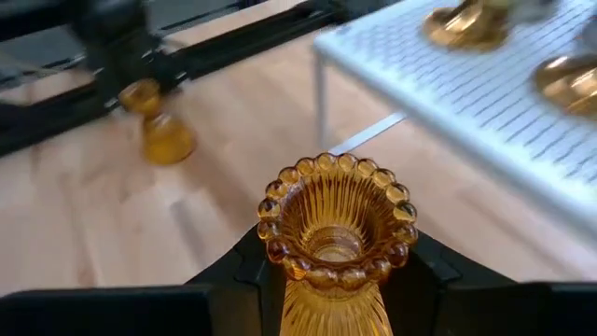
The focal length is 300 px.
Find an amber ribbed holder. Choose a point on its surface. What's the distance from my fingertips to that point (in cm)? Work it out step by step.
Where the fingertips would meet: at (335, 219), depth ≈ 10.9 cm
Amber ribbed holder: at (337, 230), depth ≈ 9.0 cm
Forward = object depth − fingertip depth = 9.0 − 10.9 = -1.9 cm
Right of the fingertips ≈ -0.1 cm
Down from the fingertips ≈ 0.0 cm
Distance = √(forward² + right² + down²) = √((-1.9)² + (-0.1)² + 0.0²) = 1.9 cm
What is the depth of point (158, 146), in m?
0.38
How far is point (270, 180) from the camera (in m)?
0.36
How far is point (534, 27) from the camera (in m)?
0.24
